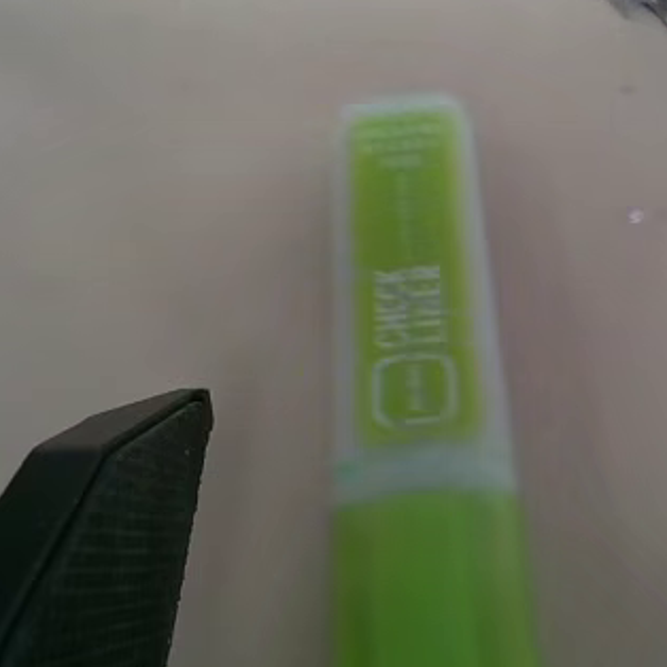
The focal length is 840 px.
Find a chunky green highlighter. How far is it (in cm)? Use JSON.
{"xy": [421, 449], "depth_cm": 10.5}
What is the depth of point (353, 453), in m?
0.106
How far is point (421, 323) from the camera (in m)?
0.114
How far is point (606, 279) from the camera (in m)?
0.134
